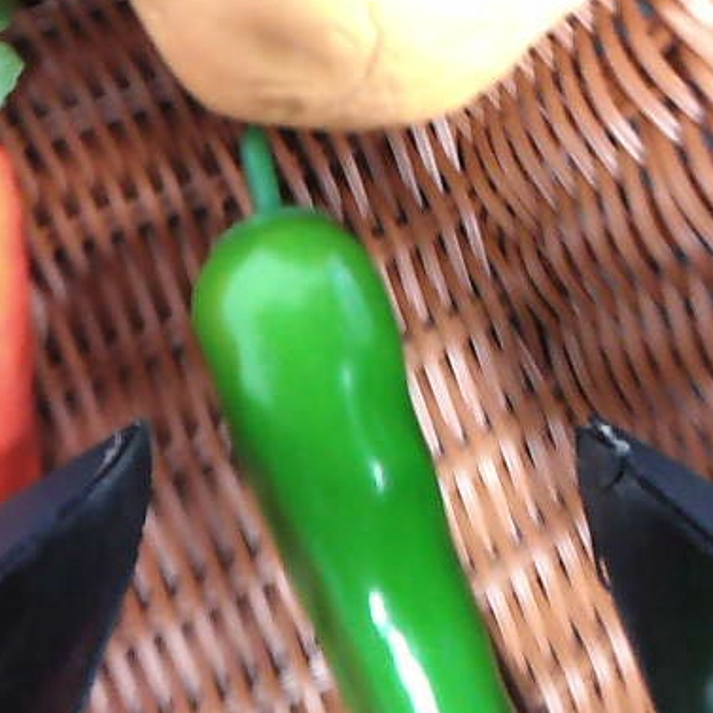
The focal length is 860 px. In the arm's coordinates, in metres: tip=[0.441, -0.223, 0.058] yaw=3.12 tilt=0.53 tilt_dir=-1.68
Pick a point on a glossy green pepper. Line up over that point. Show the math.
Glossy green pepper: pixel (326, 454)
Going straight down, the gripper lands at: (367, 448)
Gap right in the picture ~ -0.006 m
Gap up in the picture ~ -0.001 m
Picture right, in the arm's axes = (cos(yaw), sin(yaw)) = (cos(3.12), sin(3.12)) = (-1.000, 0.022)
Picture up, in the arm's axes = (-sin(yaw), cos(yaw)) = (-0.022, -1.000)
Move = gap right * picture right + gap up * picture up = -0.006 * (-1.000, 0.022) + (-0.001) * (-0.022, -1.000) = (0.006, 0.001) m
Target = tip + move = (0.441, -0.223) + (0.006, 0.001) = (0.447, -0.222) m
Length of the move = sqrt(0.006**2 + 0.001**2) = 0.006 m
Lined up before moving (within 0.02 m)? 0.006 < 0.02, so yes
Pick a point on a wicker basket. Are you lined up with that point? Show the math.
Wicker basket: pixel (638, 295)
Going straight down, the gripper lands at: (367, 448)
Gap right in the picture ~ 0.047 m
Gap up in the picture ~ 0.025 m
Picture right, in the arm's axes = (cos(yaw), sin(yaw)) = (cos(3.12), sin(3.12)) = (-1.000, 0.022)
Picture up, in the arm's axes = (-sin(yaw), cos(yaw)) = (-0.022, -1.000)
Move = gap right * picture right + gap up * picture up = 0.047 * (-1.000, 0.022) + 0.025 * (-0.022, -1.000) = (-0.048, -0.024) m
Target = tip + move = (0.441, -0.223) + (-0.048, -0.024) = (0.393, -0.247) m
Length of the move = sqrt((-0.048)**2 + (-0.024)**2) = 0.054 m
Lined up (within 0.02 m)? 0.054 >= 0.02, so no
